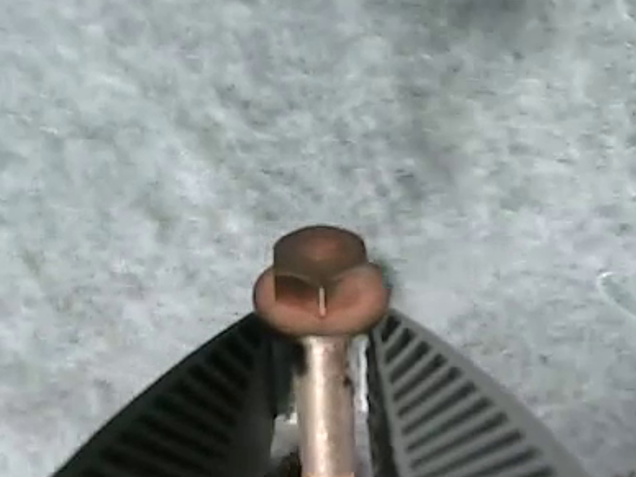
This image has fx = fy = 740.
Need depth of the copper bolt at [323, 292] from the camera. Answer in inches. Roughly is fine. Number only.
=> 5
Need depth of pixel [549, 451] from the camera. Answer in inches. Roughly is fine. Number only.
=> 4
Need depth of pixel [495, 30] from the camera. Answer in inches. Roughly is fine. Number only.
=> 6
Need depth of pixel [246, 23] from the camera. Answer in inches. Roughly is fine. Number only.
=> 6
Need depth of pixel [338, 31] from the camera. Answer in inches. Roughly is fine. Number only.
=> 6
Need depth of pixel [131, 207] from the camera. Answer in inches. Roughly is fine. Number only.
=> 7
